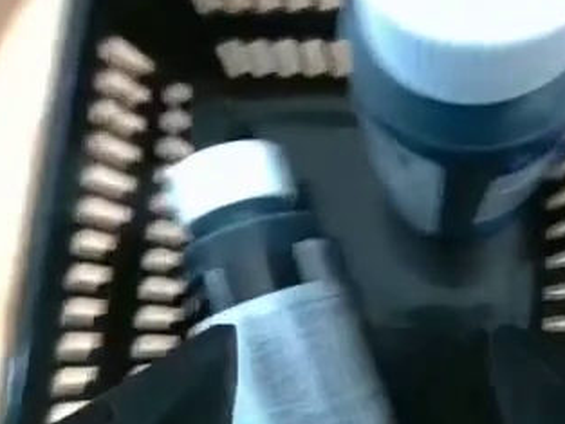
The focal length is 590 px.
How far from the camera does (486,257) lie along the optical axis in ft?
0.458

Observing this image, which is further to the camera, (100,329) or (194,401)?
(100,329)

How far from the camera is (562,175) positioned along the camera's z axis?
0.125 m

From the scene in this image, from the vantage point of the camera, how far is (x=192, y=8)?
142 mm

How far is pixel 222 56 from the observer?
156 millimetres

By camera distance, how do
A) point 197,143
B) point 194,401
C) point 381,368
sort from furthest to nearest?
point 197,143 > point 381,368 > point 194,401

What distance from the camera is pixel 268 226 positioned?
0.119m

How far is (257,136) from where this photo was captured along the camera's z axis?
16.0 centimetres

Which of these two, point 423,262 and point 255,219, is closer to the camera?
point 255,219

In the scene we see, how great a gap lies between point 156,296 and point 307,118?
61mm

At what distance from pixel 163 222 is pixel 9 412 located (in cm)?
5.6

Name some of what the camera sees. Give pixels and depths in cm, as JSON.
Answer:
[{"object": "black bin", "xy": [123, 177], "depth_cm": 13.5}, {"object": "white cap", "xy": [228, 181], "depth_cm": 12.3}]

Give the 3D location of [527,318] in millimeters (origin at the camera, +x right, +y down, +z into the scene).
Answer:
(59, 25, 135)

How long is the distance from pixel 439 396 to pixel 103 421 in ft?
0.296

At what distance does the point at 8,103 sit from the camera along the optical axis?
185 millimetres

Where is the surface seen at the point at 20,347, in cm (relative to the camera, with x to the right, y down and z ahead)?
(-4.8, 2.5, 10.8)

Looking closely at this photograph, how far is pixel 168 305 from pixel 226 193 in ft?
0.117

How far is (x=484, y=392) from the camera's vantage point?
13.3cm
